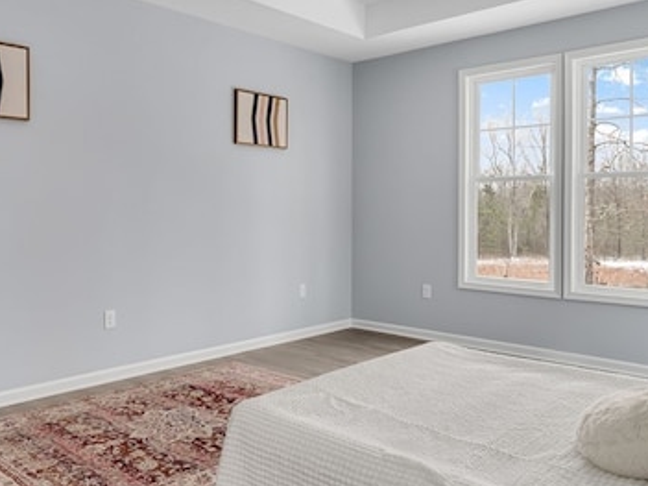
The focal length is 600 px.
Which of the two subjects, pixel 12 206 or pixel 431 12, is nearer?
pixel 12 206

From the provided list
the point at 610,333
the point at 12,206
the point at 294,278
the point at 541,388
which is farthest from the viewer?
the point at 294,278

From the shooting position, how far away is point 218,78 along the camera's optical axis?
4.55 meters

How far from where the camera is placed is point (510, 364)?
254 centimetres

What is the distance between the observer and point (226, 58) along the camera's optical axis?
4.58 m

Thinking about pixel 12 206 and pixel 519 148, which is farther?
pixel 519 148

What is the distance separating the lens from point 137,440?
2917mm

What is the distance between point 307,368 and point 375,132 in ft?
7.94

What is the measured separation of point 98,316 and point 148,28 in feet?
6.57

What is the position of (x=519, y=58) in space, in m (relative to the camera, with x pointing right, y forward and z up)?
(1.52, 4.70, 1.45)

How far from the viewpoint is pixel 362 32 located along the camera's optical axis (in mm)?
4899

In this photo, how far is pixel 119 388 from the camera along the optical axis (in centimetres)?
371

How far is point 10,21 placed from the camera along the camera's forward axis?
3.34 m

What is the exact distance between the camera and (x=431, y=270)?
17.4 feet

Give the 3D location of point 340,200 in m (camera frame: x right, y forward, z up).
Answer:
(0.15, 5.74, 0.42)

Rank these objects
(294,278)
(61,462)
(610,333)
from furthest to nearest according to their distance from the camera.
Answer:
(294,278)
(610,333)
(61,462)

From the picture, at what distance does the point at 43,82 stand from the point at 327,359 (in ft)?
9.12

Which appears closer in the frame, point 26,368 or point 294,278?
point 26,368

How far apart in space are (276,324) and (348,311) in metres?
1.00

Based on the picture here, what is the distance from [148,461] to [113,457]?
0.56 ft

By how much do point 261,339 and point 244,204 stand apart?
114 cm

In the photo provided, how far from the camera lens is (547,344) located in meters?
4.69

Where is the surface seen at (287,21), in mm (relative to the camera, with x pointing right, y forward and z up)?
(-284, 4406, 1675)
